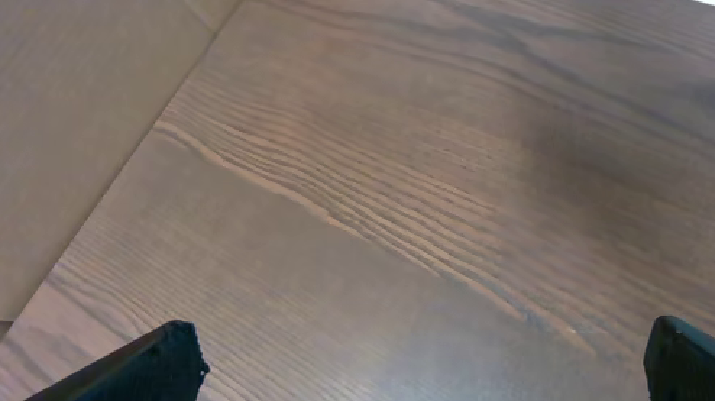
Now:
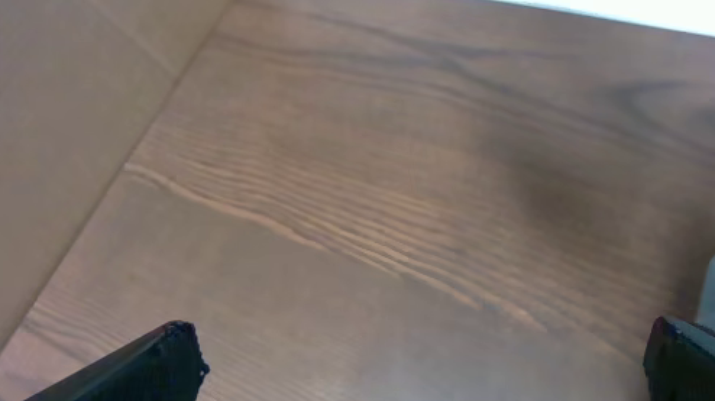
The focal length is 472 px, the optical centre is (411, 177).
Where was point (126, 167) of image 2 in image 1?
[157, 125]
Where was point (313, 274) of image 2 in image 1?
[346, 261]
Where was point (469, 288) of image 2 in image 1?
[514, 297]
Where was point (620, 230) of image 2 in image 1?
[690, 251]
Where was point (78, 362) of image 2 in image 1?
[99, 326]
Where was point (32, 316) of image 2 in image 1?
[57, 271]
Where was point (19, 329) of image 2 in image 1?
[44, 283]
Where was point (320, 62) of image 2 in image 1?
[368, 28]
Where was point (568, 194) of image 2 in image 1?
[634, 204]
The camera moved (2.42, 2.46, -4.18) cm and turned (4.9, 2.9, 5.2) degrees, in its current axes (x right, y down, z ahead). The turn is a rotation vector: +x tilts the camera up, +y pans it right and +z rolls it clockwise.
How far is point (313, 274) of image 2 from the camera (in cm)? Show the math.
In image 1: (346, 261)
Lens distortion: small
With the camera's turn undone = (346, 261) rotated by (-4.9, -2.9, -5.2) degrees = (330, 311)
Disparity in y = 311 − 274 = 37 px
Pixels from centre = 311 − 177 = 134 px
Depth = (focal length × move down − pixels from centre × move ahead) / disparity = (472 × 2.46 − 134 × (-4.18)) / 37 = (1161.12 − (-560.12)) / 37 = 1721.24 / 37 = 46.5 cm
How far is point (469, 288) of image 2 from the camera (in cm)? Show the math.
In image 1: (514, 297)
Lens distortion: small
With the camera's turn undone = (514, 297) rotated by (-4.9, -2.9, -5.2) degrees = (504, 330)
Disparity in y = 330 − 288 = 42 px
Pixels from centre = 330 − 177 = 153 px
Depth = (focal length × move down − pixels from centre × move ahead) / disparity = (472 × 2.46 − 153 × (-4.18)) / 42 = (1161.12 − (-639.54)) / 42 = 1800.66 / 42 = 42.9 cm
